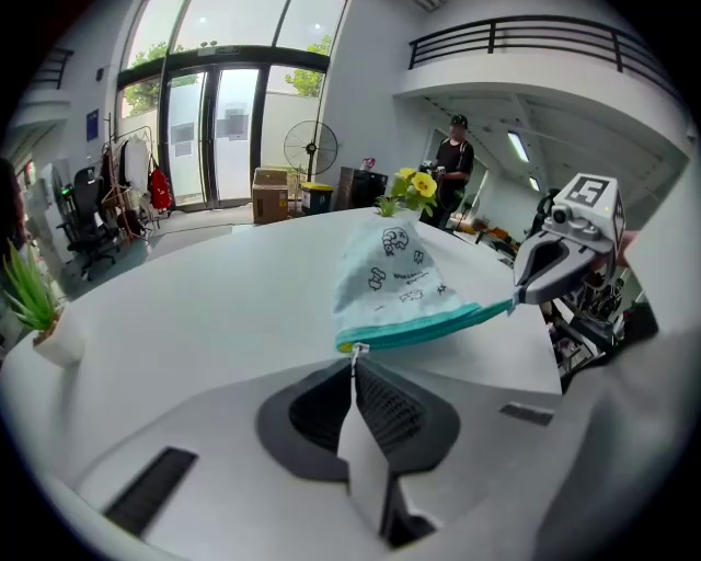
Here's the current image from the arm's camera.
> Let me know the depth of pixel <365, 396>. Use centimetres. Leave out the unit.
9
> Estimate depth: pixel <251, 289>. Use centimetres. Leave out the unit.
17
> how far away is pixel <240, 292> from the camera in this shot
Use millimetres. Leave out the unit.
167
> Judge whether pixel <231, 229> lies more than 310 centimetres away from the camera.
no
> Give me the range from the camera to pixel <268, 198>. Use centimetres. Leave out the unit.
193
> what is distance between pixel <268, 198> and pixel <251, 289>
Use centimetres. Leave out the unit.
228
